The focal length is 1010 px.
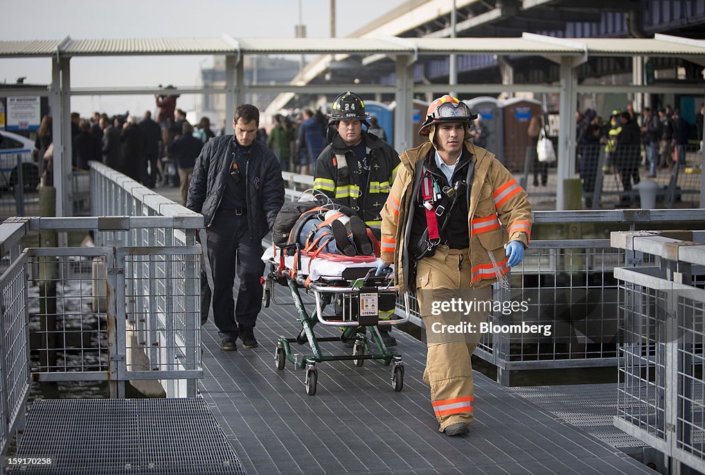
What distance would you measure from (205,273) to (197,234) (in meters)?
1.05

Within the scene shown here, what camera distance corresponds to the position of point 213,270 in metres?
8.52

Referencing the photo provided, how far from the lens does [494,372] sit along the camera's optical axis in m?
13.5

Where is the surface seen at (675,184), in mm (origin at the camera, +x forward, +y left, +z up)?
(20066, -6392, 1055)

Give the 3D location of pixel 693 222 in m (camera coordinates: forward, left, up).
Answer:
(14.89, -5.01, 0.21)

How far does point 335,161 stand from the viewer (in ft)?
26.5

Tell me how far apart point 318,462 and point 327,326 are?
13.4ft

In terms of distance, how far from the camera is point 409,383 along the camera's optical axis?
24.7 feet

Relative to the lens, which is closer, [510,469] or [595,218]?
[510,469]

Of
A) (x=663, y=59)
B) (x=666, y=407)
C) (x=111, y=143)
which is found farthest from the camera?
(x=663, y=59)

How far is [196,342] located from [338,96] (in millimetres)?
2334

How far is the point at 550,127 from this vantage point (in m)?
36.4

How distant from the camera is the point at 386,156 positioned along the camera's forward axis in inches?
323

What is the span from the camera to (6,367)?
550 centimetres

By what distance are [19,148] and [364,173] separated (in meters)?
14.5

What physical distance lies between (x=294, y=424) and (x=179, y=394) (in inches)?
64.9

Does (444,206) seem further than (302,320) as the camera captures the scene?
No

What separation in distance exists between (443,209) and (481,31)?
3764 cm

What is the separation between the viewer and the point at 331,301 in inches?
290

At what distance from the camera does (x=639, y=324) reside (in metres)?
5.57

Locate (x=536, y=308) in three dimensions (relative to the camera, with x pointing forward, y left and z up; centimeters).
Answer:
(718, -130, -50)

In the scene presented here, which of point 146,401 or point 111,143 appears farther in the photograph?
point 111,143

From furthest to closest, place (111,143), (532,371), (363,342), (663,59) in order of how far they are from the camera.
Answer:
(663,59), (111,143), (532,371), (363,342)
